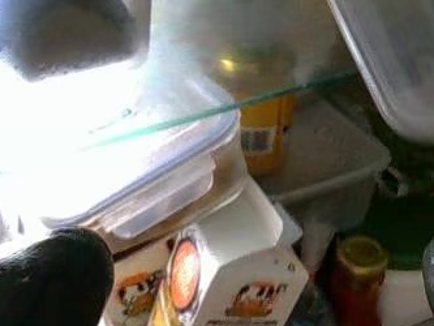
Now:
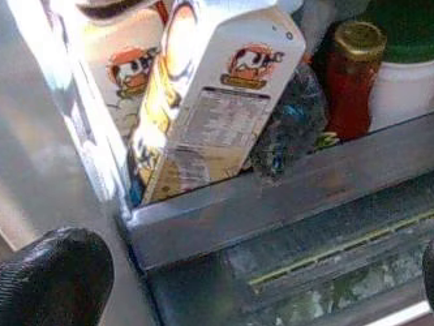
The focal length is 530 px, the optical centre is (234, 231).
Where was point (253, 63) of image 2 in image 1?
[257, 295]
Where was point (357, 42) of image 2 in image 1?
[359, 260]
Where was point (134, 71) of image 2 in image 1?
[141, 291]
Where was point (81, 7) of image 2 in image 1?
hidden
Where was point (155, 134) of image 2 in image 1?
out of view
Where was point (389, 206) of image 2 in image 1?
out of view
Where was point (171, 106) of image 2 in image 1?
out of view
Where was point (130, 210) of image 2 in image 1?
out of view
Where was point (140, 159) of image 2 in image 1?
out of view
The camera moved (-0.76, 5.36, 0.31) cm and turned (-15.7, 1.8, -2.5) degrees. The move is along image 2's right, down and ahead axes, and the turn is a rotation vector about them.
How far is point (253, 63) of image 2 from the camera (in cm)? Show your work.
Match in image 1: (257, 295)
Lens distortion: small
With the camera's turn undone = (257, 295) rotated by (15.7, -1.8, 2.5) degrees = (241, 149)
Shift in y = 149 - 63 = 86 px
Pixels from centre = 149 - 231 = -82 px
Depth = (focal length · move down - pixels from centre · move ahead) / shift = (530 · 5.36 - (-82) · 0.31) / 86 = (2840.8 - (-25.42)) / 86 = 2866.22 / 86 = 33.3 cm
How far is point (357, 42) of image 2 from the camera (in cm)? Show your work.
Match in image 1: (359, 260)
Lens distortion: small
With the camera's turn undone = (359, 260) rotated by (15.7, -1.8, 2.5) degrees = (346, 118)
Shift in y = 118 - 42 = 76 px
Pixels from centre = 118 - 231 = -113 px
Depth = (focal length · move down - pixels from centre · move ahead) / shift = (530 · 5.36 - (-113) · 0.31) / 76 = (2840.8 - (-35.03)) / 76 = 2875.83 / 76 = 37.8 cm
